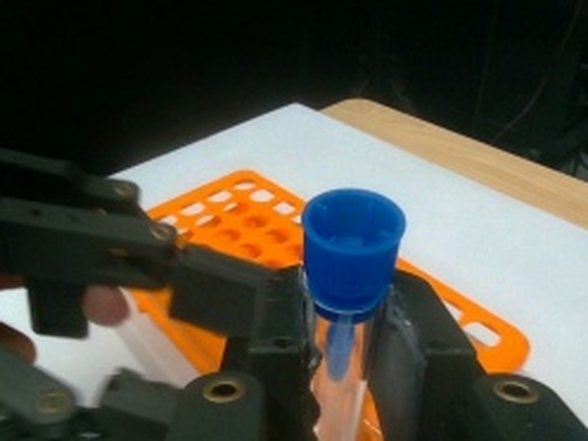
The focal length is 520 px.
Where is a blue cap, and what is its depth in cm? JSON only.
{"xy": [354, 254], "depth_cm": 6.8}
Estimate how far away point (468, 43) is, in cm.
139.5
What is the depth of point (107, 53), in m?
0.990
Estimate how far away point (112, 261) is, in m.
0.152
